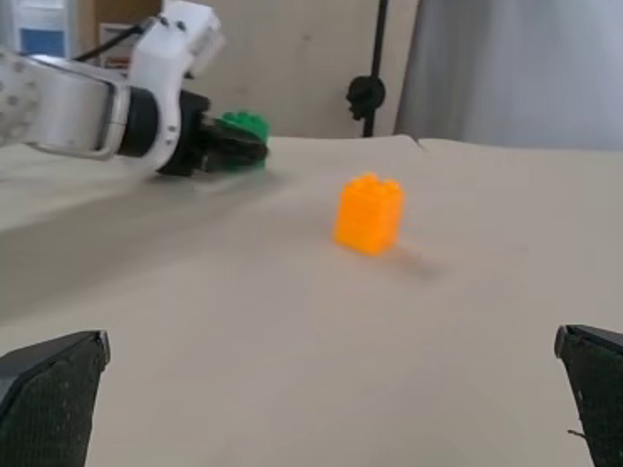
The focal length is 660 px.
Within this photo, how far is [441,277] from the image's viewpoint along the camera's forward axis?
0.407 m

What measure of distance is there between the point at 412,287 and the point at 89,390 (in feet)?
1.011

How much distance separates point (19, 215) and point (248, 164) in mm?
197

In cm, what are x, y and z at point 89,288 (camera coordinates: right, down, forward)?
(-11.6, 2.9, 34.3)

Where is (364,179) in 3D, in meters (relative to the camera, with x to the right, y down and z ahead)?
(0.033, -0.033, 0.426)

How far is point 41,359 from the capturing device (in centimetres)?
8.3

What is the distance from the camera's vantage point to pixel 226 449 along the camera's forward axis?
0.784ft

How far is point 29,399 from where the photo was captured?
0.240 feet

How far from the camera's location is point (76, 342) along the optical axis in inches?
3.72

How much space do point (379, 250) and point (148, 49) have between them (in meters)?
0.206

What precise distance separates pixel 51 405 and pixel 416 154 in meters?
0.600

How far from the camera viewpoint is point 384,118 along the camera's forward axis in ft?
3.697

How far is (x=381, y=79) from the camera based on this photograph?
1.053 meters

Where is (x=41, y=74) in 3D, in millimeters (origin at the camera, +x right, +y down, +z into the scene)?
(-157, -92, 392)

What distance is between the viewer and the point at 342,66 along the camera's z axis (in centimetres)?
109.8

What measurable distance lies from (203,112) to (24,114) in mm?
136

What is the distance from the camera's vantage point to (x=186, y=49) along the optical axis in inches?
18.10
